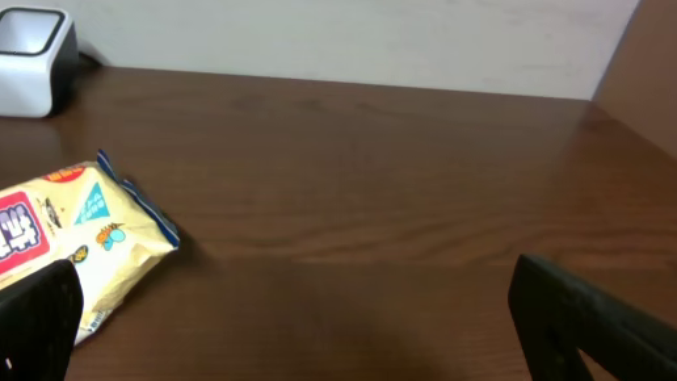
> How far is the chip bag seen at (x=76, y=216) from where the fingertips are (cm)? Leave out the unit.
21.7
